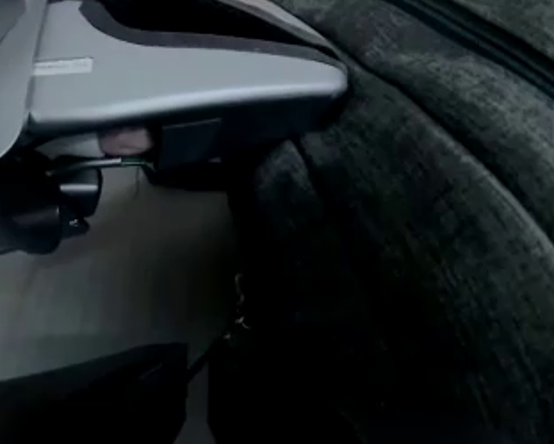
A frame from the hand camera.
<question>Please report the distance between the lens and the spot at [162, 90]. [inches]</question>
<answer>2.4</answer>
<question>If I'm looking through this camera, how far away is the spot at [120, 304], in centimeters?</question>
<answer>15.3</answer>
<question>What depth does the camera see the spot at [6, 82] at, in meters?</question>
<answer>0.040</answer>
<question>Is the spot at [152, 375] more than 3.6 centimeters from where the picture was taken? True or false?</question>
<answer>true</answer>
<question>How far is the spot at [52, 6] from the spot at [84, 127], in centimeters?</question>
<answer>5.6</answer>
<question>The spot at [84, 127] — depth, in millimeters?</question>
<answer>51</answer>
